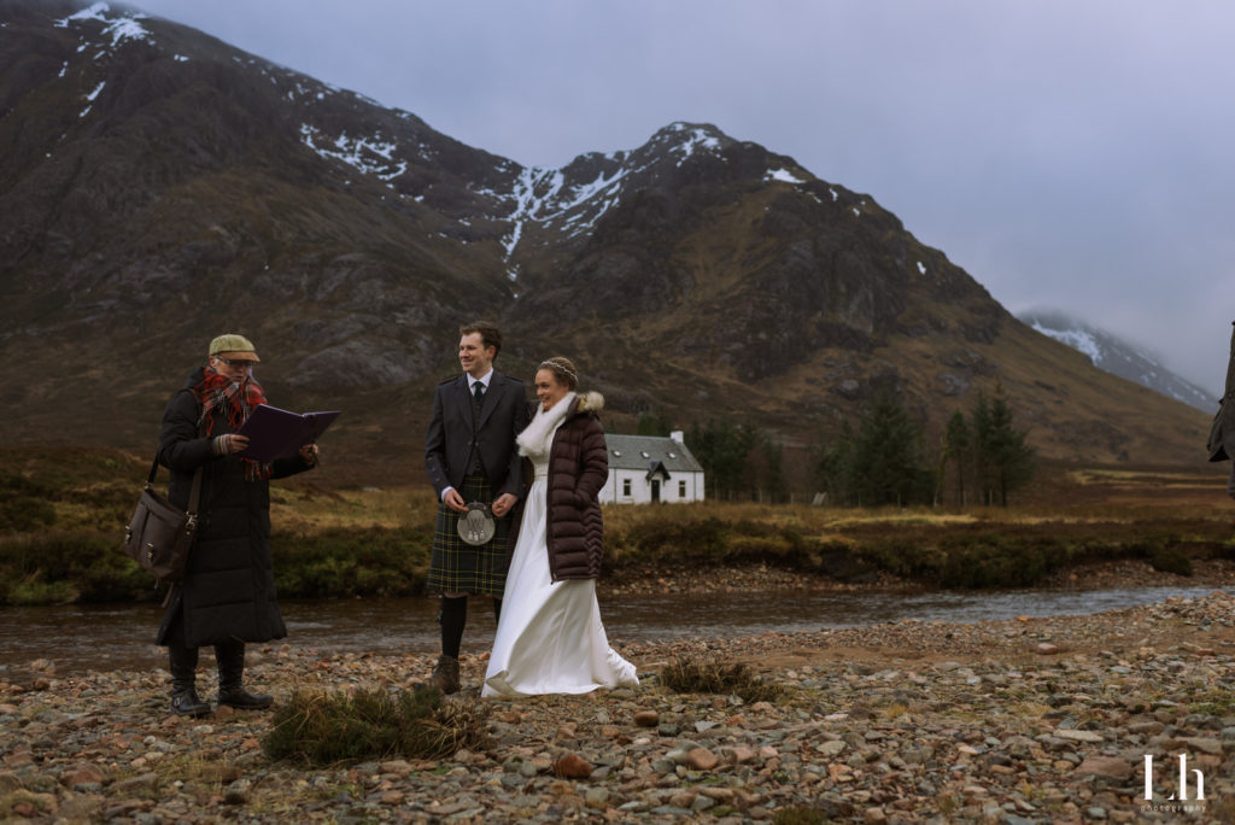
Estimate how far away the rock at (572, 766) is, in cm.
509.0
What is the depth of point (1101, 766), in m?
4.723
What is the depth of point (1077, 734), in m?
5.461
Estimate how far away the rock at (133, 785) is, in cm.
490.6
